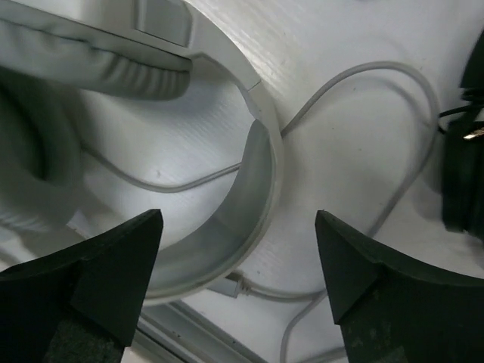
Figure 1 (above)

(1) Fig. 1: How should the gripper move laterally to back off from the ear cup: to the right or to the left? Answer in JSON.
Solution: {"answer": "right"}
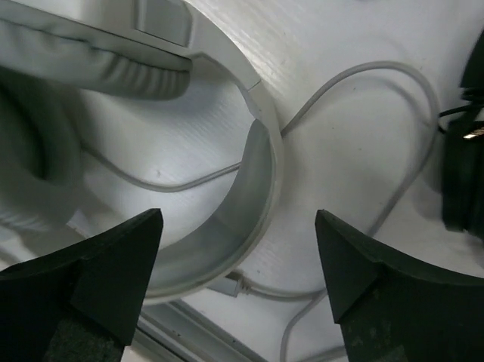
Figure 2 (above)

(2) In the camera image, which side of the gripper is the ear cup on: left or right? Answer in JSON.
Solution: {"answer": "left"}
